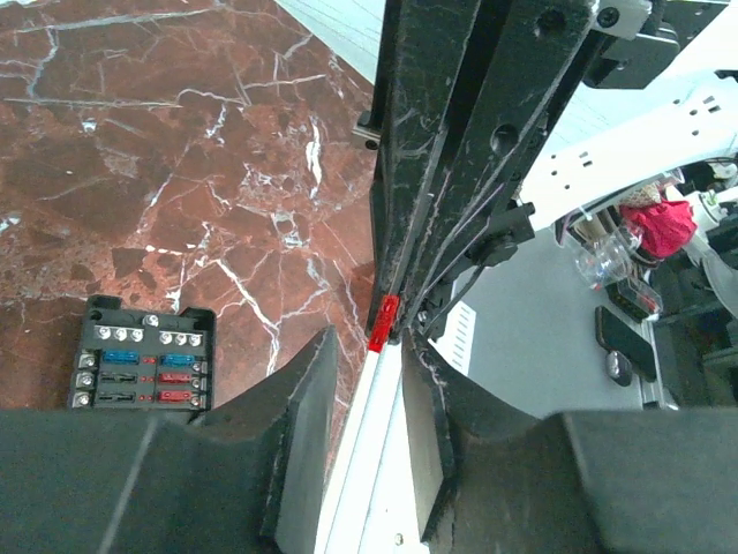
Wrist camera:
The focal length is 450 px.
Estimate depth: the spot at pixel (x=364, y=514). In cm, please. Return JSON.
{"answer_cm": 37.1}
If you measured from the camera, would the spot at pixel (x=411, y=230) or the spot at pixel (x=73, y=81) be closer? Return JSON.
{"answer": "spot at pixel (x=411, y=230)"}
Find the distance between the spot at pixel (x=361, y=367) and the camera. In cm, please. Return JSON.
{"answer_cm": 43.3}
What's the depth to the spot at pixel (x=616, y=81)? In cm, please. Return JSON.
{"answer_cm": 22.4}
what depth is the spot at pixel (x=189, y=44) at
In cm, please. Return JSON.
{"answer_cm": 47.9}
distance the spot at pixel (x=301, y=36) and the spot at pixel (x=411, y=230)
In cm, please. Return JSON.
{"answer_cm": 55.6}
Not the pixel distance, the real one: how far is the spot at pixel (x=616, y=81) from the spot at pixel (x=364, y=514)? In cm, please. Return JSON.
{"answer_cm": 35.2}
